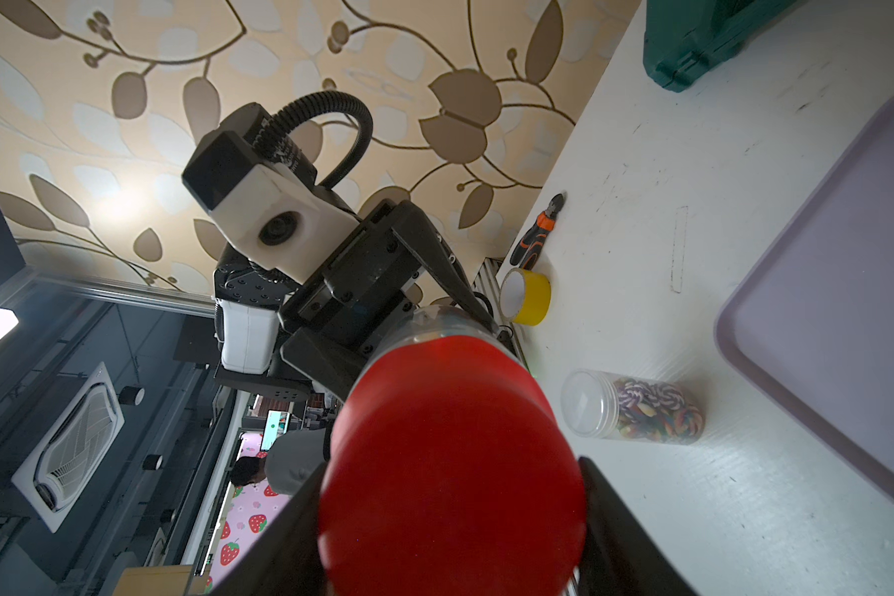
Which way, and how far, should the hand shift sideways to be centered on the small capped jar located at (638, 409)? A rough figure will do. 6 inches to the right.
How far does the arm still need to advance before the fingertips are even with the small capped jar located at (638, 409)? A rough figure will do. 6 inches.
What horizontal-and-vertical displacement aligns the gripper with the red lid located at (453, 455)? A rough figure will do. 0 inches to the right, then 1 inch up.
